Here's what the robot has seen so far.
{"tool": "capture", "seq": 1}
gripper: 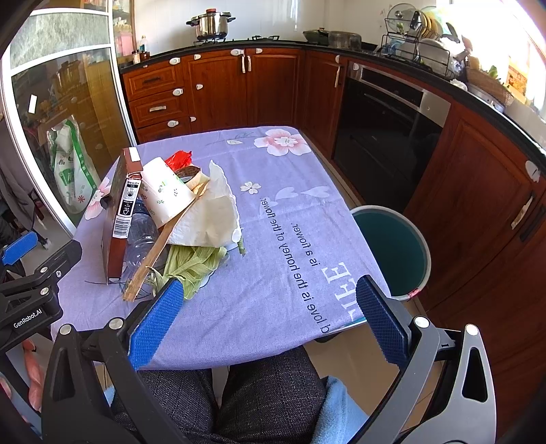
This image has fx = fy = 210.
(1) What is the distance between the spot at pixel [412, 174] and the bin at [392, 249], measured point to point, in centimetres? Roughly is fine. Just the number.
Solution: 33
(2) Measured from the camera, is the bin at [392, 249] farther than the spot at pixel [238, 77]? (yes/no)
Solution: No
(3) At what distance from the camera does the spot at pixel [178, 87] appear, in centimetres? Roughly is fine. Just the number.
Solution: 107
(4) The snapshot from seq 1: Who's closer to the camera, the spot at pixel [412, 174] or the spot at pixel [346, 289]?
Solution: spot at pixel [346, 289]
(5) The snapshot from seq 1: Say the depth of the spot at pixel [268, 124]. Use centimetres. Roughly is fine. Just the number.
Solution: 146
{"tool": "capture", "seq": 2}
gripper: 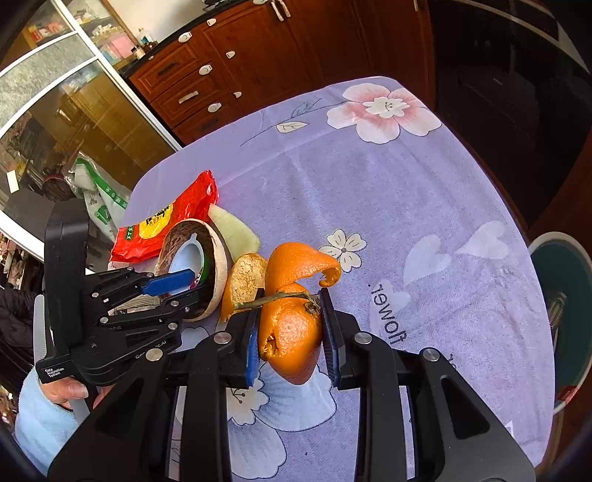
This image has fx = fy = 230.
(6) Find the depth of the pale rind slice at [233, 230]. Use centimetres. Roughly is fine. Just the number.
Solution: 23
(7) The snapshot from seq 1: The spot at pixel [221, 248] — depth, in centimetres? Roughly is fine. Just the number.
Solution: 28
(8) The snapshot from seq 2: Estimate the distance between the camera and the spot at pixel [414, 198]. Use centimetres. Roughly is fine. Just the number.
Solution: 19
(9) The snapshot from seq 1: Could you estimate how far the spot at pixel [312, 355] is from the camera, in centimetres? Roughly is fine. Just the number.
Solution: 61
